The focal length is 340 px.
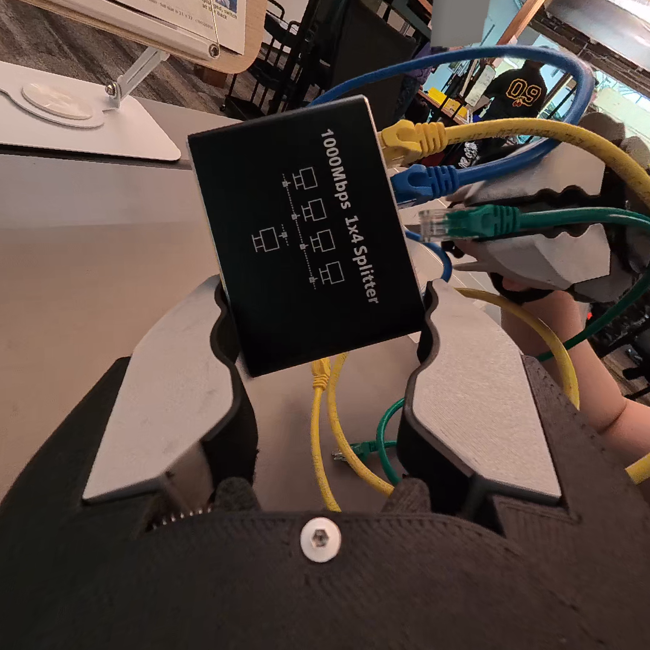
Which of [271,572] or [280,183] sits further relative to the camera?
[280,183]

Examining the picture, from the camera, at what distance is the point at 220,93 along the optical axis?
2.638m

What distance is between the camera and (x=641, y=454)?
0.332 metres

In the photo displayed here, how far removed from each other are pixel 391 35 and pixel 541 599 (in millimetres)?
1315

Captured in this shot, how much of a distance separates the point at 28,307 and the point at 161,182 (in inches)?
8.62

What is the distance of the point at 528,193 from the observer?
130mm

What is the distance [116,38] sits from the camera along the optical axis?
237.0cm

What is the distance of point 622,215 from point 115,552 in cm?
19.9

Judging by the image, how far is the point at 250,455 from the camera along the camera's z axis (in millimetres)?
85

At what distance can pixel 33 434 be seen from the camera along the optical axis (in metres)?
0.194

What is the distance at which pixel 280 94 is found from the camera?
6.195 ft

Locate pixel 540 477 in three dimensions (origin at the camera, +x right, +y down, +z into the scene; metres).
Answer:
(0.039, 0.027, 0.063)

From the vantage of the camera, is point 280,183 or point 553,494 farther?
point 280,183

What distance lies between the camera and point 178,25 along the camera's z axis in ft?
1.006

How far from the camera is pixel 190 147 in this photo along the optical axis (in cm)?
10.7

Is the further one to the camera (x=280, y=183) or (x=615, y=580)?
(x=280, y=183)

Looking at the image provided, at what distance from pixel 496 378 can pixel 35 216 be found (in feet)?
1.157

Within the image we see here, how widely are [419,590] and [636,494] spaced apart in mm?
43

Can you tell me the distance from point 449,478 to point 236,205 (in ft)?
0.311

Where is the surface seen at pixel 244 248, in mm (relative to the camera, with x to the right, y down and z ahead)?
(-26, -26, 110)

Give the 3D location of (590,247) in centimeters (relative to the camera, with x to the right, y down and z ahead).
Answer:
(12.5, -3.8, 15.7)
